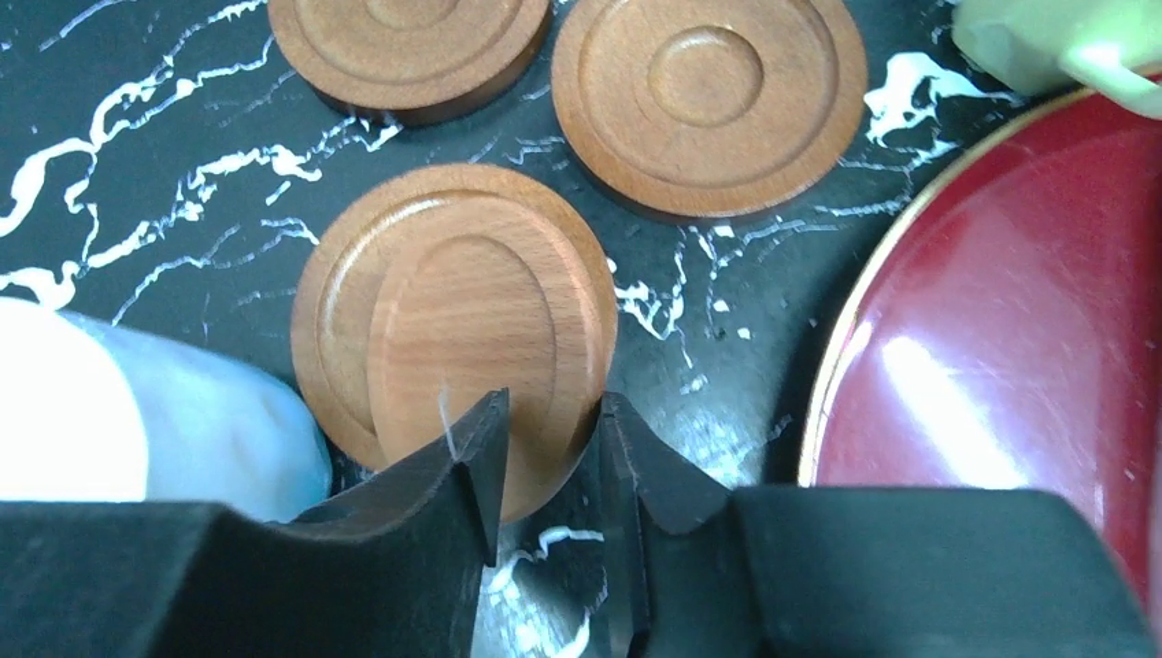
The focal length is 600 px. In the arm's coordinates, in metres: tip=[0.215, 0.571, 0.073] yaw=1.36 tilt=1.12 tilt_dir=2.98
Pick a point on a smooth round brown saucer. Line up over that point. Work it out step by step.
Smooth round brown saucer: pixel (707, 89)
Spot straight below the gripper: (557, 412)
Error right in the image ≈ 0.051 m
Error up in the image ≈ 0.117 m
Image right, in the arm's axes = (cos(yaw), sin(yaw)) = (cos(1.36), sin(1.36)) = (0.209, 0.978)
Image up, in the arm's axes = (-sin(yaw), cos(yaw)) = (-0.978, 0.209)
Move = error right · image right + error up · image up = 0.051 · (0.209, 0.978) + 0.117 · (-0.978, 0.209) = (-0.104, 0.074) m
Target = tip + move = (0.215, 0.571) + (-0.104, 0.074) = (0.111, 0.645) m
Distance to move = √((-0.104)² + 0.074²) = 0.128 m
Lined up already (within 0.02 m)? 0.128 ≥ 0.02, so no
